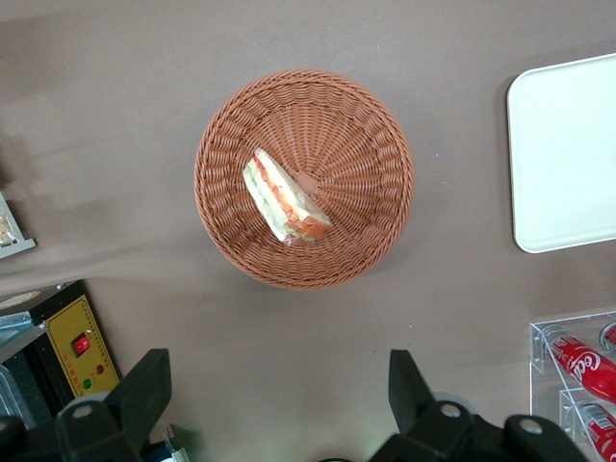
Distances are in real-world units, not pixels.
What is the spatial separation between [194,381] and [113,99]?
0.463 meters

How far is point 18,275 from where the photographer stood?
23.12 inches

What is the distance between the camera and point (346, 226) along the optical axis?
55.2 cm

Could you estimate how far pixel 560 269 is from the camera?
0.586 metres

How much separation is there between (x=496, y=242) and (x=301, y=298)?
1.035 feet

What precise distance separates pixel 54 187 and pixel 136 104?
0.179 meters

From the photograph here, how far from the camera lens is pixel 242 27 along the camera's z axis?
50.1cm

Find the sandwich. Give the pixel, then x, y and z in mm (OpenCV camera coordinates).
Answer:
[284,199], at (-32, -44, 451)

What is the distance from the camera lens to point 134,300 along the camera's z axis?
599 mm

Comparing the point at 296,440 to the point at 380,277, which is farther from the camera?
the point at 296,440

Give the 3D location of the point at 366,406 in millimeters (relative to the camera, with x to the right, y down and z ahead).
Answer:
(97, 297, 648)

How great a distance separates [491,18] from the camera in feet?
1.636

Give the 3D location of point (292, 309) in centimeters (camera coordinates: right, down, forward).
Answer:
(-3.0, 11.8, 60.3)

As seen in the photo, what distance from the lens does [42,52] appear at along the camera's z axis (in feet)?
1.668

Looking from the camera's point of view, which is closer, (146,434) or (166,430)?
(146,434)

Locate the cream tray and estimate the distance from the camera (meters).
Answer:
[568,155], 0.541 meters

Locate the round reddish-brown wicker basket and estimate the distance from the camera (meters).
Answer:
(232,126), 0.496 meters

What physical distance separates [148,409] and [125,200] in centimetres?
49.8

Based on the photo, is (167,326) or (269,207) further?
(167,326)

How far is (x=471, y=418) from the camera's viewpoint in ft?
0.334

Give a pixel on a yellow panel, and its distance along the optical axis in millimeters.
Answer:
[80, 349], 549 millimeters
